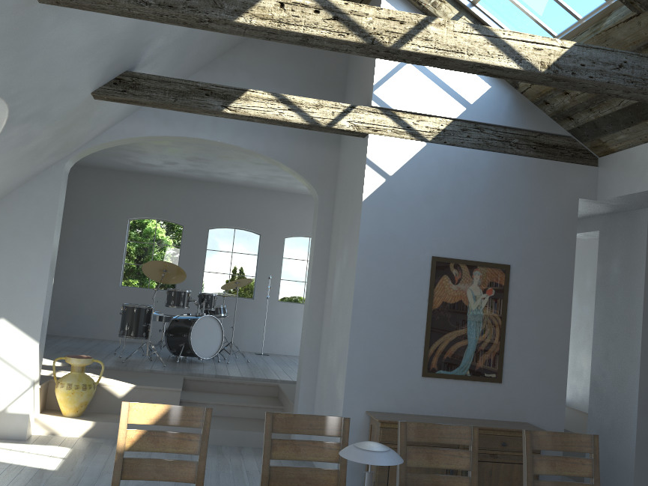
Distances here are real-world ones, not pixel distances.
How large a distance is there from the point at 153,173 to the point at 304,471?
28.8 ft

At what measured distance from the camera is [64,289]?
37.2 feet

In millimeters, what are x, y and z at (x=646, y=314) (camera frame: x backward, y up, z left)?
(-6193, -665, -2984)

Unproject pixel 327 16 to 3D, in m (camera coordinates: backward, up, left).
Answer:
(-3.75, 1.28, -0.02)

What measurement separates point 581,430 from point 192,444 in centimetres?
521

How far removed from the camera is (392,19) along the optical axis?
3.82 m

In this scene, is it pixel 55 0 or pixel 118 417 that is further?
pixel 118 417

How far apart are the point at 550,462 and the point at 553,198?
291 centimetres

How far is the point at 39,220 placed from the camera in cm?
645

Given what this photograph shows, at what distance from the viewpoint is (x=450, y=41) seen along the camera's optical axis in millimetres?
3874

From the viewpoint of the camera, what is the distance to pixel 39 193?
6468 mm

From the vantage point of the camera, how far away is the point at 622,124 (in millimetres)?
5535

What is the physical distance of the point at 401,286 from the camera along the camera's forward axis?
5.77m

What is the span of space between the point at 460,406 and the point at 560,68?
3.08m

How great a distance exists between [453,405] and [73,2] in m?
4.30

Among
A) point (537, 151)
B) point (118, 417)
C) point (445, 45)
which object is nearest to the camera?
point (445, 45)

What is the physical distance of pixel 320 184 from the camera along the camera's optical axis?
699 centimetres

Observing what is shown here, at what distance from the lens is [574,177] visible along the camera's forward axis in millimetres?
6140

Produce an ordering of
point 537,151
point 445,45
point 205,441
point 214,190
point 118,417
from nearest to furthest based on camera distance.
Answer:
point 205,441 < point 445,45 < point 537,151 < point 118,417 < point 214,190

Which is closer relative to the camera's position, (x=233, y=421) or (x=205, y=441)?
(x=205, y=441)

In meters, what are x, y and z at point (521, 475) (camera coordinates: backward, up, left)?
(-5.52, -1.91, -1.62)

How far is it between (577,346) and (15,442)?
693cm

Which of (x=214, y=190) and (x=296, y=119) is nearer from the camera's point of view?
(x=296, y=119)
